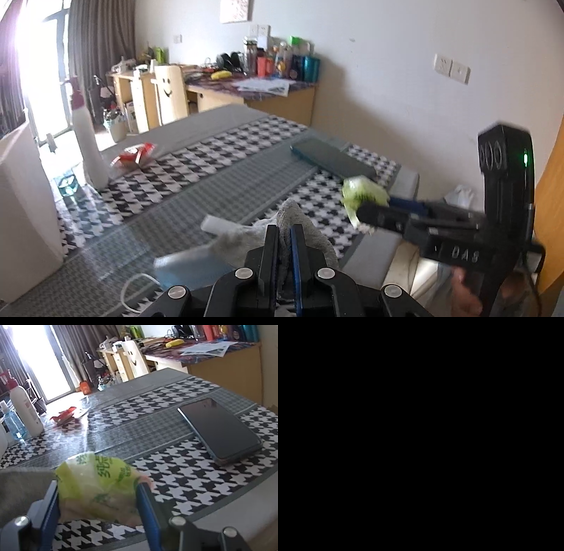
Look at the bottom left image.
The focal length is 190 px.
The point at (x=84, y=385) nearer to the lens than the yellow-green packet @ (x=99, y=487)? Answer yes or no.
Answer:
no
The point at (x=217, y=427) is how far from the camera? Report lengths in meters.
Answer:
approx. 0.246 meters
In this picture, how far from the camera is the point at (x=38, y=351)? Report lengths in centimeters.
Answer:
approx. 307.5 centimeters
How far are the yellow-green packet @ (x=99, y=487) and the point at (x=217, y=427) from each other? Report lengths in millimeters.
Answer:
approx. 204 millimeters
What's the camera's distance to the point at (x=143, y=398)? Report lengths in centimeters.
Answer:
approx. 43.9 centimeters
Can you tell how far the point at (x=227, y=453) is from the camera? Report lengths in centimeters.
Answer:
approx. 20.1 centimeters
